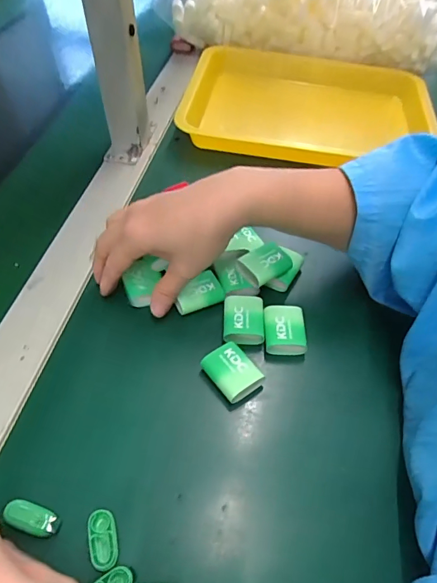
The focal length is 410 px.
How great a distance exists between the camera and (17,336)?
342mm

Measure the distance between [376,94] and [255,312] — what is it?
50.0 centimetres

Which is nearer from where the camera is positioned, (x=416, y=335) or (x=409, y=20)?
(x=416, y=335)

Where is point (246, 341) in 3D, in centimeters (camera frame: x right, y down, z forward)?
(2.6, 4.6, 34.9)

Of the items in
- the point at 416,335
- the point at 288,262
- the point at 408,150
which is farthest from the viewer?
the point at 288,262

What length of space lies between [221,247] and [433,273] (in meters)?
0.153

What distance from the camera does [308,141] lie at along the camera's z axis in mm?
765

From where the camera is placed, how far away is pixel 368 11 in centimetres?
63.5

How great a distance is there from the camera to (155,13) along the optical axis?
0.668 metres

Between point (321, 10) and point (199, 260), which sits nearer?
point (199, 260)

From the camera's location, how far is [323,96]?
0.692 metres

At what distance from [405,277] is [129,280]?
231 mm

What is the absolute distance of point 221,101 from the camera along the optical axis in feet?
2.258

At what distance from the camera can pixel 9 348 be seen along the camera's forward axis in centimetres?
33.5

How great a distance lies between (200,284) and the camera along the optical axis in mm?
373

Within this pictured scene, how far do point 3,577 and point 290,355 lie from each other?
9.63 inches

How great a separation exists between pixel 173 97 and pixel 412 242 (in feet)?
1.563

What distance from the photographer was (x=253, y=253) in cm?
37.6

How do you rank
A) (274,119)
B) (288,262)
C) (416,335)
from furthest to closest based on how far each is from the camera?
(274,119)
(288,262)
(416,335)

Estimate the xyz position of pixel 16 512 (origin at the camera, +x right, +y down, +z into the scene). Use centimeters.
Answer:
(-12.5, 13.9, 24.8)

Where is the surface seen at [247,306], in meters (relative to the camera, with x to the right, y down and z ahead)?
(0.027, 0.016, 0.359)

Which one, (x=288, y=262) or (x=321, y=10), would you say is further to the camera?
(x=321, y=10)

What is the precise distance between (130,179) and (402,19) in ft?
1.530
